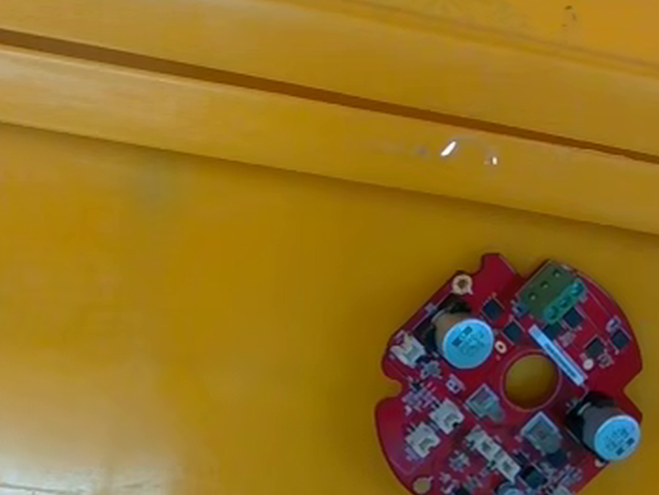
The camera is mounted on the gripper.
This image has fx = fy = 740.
If the round red circuit board near (452, 427) rested centered on top of the silver-topped capacitor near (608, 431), would it hide the silver-topped capacitor from a camera looking straight down?
Answer: yes
If someone claimed the silver-topped capacitor is larger than the round red circuit board near (452, 427), would they be in error?
Answer: yes
Which side edge, left or right, would the silver-topped capacitor leave the frame through if it took the longest horizontal path out?
Answer: left
